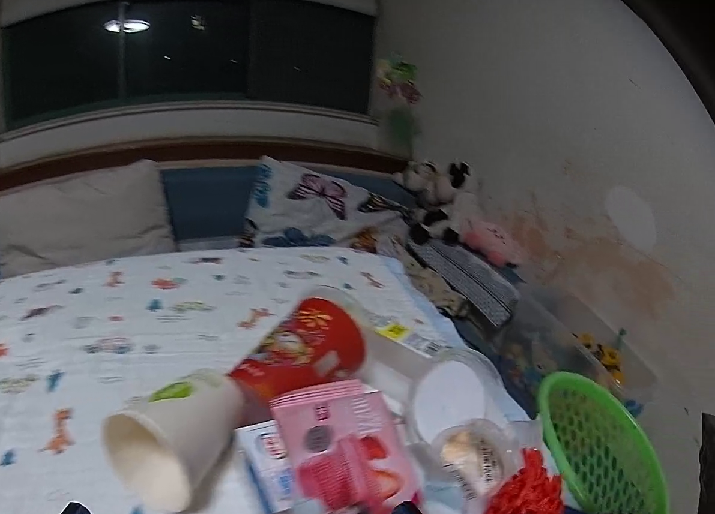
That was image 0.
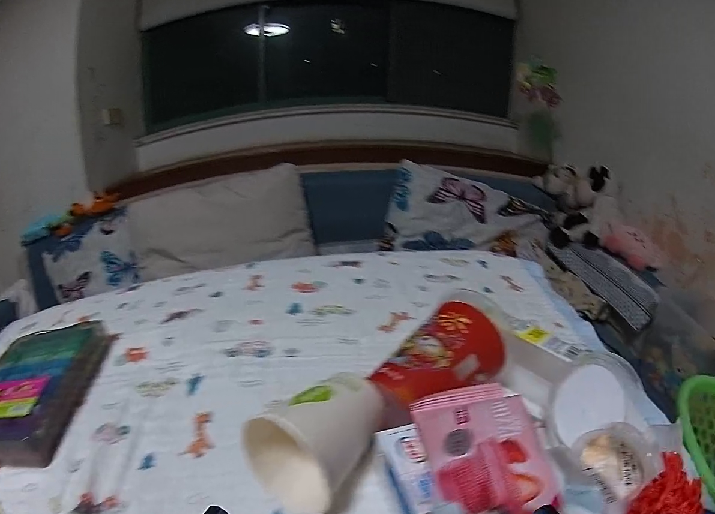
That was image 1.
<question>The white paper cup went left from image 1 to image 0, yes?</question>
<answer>yes</answer>
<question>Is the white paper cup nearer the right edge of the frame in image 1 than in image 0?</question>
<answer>yes</answer>
